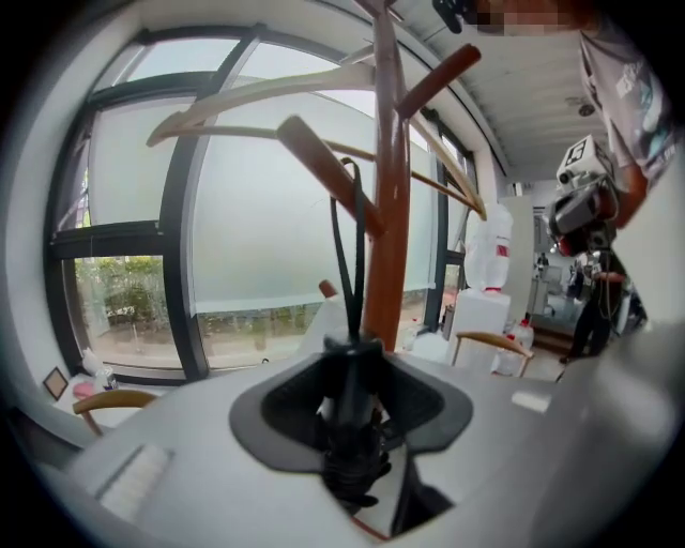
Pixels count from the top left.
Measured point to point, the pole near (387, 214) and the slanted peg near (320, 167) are 0.058 m apart.
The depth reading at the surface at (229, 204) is 0.602 m.
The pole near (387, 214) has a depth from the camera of 0.114 m.
